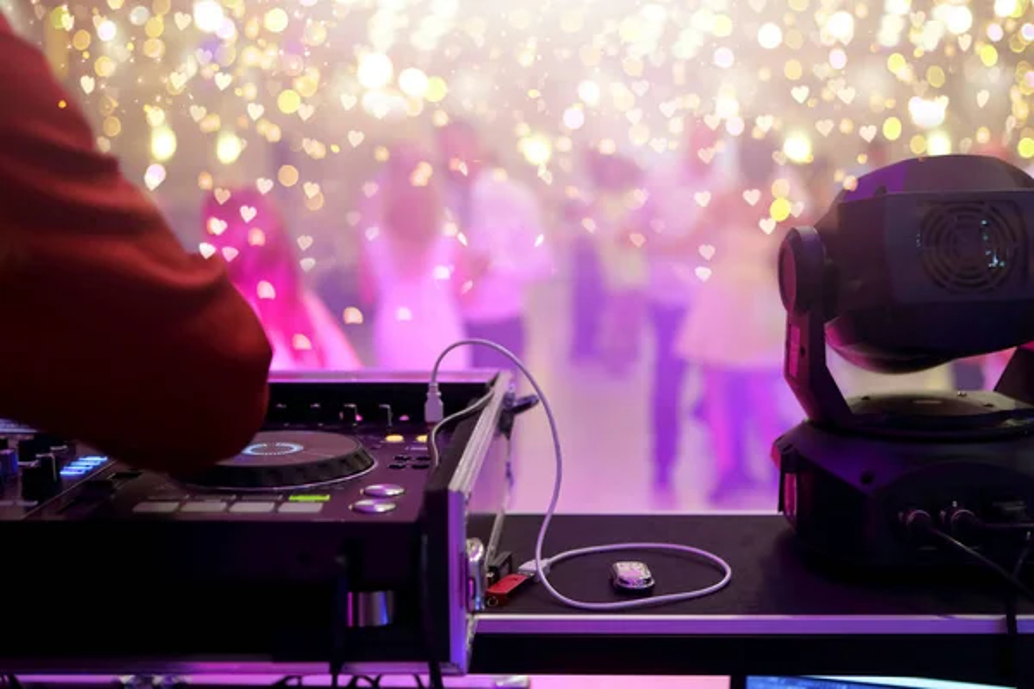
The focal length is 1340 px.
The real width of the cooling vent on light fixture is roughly 0.1 metres.
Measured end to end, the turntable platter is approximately 0.2 metres.
